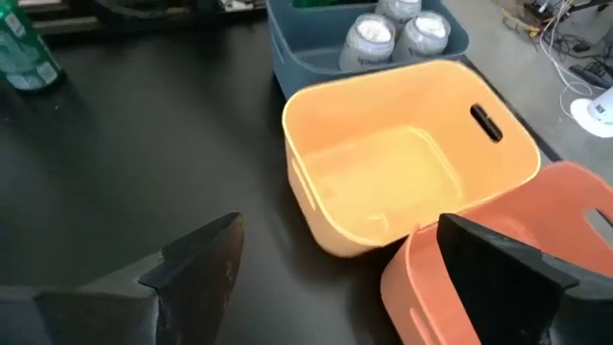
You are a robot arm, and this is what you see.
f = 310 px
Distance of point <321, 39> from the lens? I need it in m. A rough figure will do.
Approx. 0.53 m.

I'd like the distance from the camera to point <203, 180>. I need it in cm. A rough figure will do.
Approx. 40 cm.

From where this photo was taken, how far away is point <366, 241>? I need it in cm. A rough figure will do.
Approx. 27 cm.

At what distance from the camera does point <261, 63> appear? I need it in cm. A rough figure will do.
Approx. 51 cm.

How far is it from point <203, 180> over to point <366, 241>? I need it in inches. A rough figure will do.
Approx. 9 in.

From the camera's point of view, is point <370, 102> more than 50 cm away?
No.

